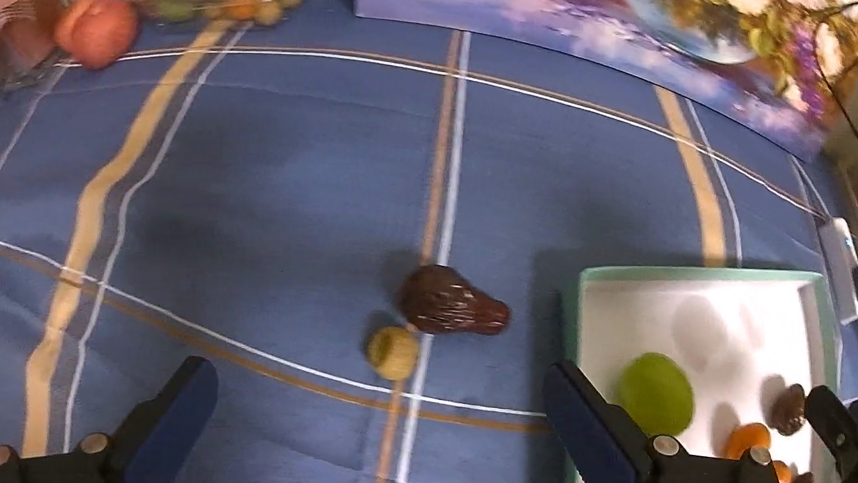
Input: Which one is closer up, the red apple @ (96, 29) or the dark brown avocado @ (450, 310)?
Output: The dark brown avocado
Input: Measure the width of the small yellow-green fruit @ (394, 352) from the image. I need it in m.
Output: 0.024 m
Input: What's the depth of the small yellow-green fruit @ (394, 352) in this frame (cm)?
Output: 17.0 cm
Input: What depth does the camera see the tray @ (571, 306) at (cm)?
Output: 17.7 cm
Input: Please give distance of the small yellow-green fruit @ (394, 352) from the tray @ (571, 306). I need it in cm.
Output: 9.2 cm
